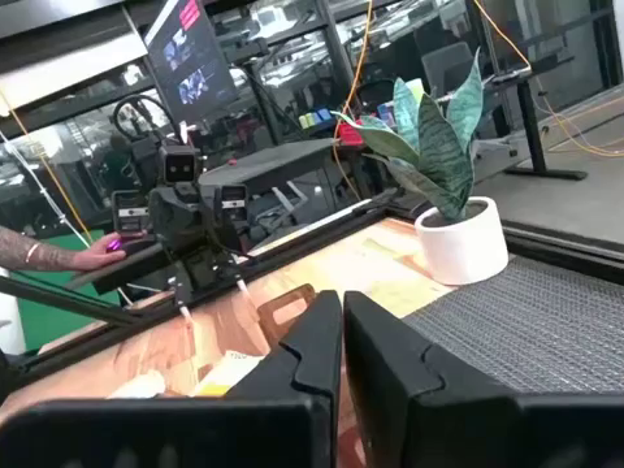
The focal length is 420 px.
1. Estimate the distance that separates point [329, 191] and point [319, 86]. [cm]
92.1 cm
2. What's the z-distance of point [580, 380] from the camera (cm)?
30.7 cm
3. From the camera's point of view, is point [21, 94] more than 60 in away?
yes
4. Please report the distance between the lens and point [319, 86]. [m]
3.663 m
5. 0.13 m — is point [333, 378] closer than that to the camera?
yes
